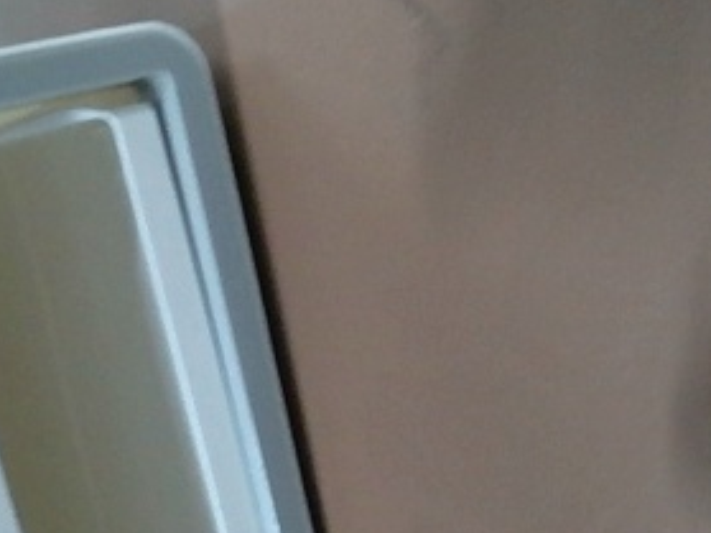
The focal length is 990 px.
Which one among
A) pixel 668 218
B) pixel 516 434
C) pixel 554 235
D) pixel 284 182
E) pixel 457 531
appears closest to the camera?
pixel 668 218

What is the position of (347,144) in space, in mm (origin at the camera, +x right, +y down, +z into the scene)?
(-2, -27, 230)

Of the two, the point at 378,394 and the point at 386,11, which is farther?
the point at 378,394

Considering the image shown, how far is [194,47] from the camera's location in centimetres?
26.1

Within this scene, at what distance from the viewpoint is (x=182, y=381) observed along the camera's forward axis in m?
0.269

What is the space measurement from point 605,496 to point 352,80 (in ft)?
0.334

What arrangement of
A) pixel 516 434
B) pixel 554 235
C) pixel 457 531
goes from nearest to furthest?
pixel 554 235 → pixel 516 434 → pixel 457 531

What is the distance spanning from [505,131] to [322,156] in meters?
0.061

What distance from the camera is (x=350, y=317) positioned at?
246 millimetres

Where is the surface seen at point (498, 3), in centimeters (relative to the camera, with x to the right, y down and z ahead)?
(2.4, -4.6, 18.4)

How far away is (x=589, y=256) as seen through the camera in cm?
18.1

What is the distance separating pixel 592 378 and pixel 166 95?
0.134 meters

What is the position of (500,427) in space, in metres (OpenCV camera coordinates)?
(0.030, 0.034, 0.210)

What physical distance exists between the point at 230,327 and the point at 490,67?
111 mm

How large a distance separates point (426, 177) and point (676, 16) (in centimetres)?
6.5

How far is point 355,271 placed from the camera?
0.784ft

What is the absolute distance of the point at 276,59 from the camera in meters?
0.244

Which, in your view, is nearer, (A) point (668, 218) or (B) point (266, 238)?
(A) point (668, 218)

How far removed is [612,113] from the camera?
0.170 meters

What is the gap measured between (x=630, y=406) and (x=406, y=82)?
0.257ft

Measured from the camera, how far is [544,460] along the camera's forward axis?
0.202 metres

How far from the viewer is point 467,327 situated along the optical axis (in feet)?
0.692

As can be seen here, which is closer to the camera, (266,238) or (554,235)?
(554,235)
